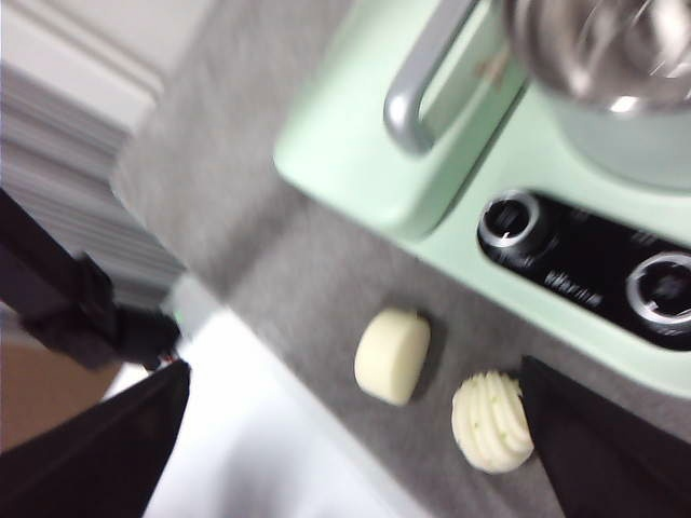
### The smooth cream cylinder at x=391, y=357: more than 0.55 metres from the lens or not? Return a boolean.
false

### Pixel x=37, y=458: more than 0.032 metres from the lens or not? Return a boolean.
true

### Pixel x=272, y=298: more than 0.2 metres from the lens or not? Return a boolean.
true

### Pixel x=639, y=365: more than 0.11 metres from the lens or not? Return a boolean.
true

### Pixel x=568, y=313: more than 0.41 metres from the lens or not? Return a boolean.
false

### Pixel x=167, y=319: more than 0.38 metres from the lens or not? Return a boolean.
true

